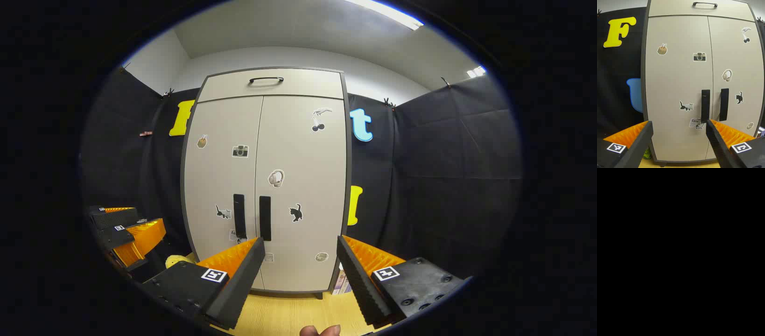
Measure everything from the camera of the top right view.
Pixel (740, 95) lies at roughly 16.6 inches from the camera.
Relative to the camera, the beige double-door shoe cabinet at pixel (679, 82) sits at a depth of 16.1 inches.
In camera coordinates, the black handle at pixel (706, 105) has a depth of 15.1 inches.
Of the two, pixel (613, 38) and pixel (721, 112), the one nearest the camera is pixel (721, 112).
The depth offset of pixel (608, 20) relative to pixel (740, 16) is 12.4 inches.
Pixel (671, 36) appears at a camera distance of 15.4 inches.
The segment joining pixel (740, 95) and the beige double-door shoe cabinet at pixel (679, 82) has a length of 10.4 inches.
